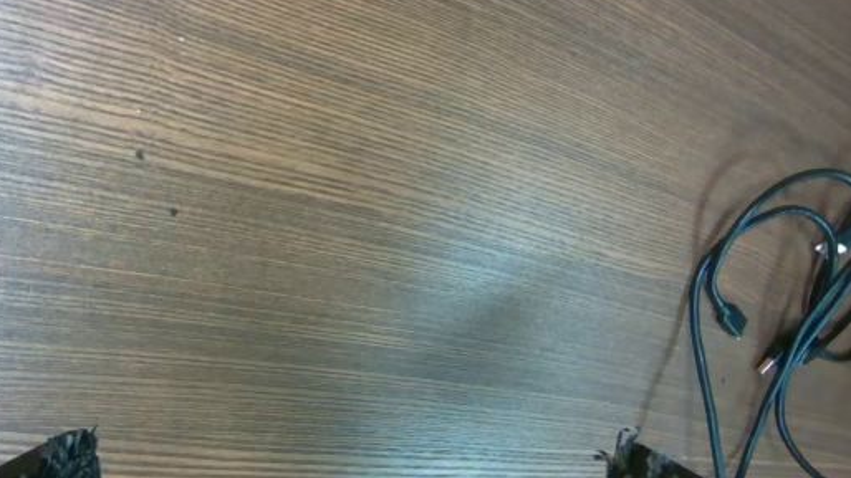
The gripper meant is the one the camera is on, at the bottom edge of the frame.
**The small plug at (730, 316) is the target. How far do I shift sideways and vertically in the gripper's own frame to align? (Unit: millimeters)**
right 249, down 110

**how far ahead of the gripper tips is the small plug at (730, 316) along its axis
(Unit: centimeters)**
24.0

